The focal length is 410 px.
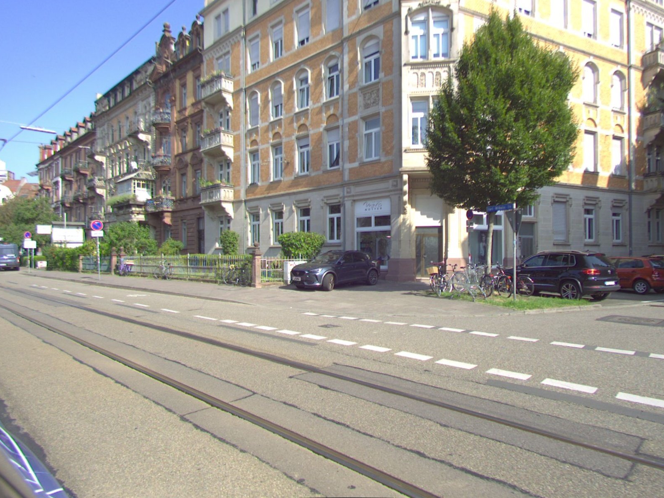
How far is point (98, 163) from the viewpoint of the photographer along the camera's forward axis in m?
49.5

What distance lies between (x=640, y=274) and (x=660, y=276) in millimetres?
682

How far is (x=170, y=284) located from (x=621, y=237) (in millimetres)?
25882

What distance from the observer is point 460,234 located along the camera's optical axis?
748 inches

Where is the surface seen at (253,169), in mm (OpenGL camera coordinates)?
(-5366, 5372, -28838)

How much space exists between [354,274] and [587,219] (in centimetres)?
1538

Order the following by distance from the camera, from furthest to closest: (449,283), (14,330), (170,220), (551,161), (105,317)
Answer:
(170,220)
(449,283)
(551,161)
(105,317)
(14,330)

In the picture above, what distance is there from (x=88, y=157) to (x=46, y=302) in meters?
40.9

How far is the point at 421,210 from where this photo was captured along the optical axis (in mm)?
19522

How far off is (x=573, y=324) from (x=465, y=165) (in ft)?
18.4

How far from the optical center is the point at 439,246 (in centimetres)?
1940

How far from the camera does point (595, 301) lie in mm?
12067

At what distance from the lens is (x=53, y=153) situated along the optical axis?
6441 centimetres

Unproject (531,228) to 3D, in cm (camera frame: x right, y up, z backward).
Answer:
(1065, 105, -2160)

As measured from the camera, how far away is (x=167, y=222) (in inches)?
1408

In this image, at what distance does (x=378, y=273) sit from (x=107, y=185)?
40796mm

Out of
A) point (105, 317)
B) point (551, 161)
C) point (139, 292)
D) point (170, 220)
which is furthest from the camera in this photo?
point (170, 220)

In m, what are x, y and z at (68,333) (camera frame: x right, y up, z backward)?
(-5.01, -1.57, -8.14)

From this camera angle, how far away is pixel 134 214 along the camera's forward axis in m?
37.5

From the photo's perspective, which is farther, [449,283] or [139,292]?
[139,292]

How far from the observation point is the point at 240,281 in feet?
59.3

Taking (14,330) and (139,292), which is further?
(139,292)

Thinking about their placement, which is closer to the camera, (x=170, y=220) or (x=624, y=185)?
(x=624, y=185)
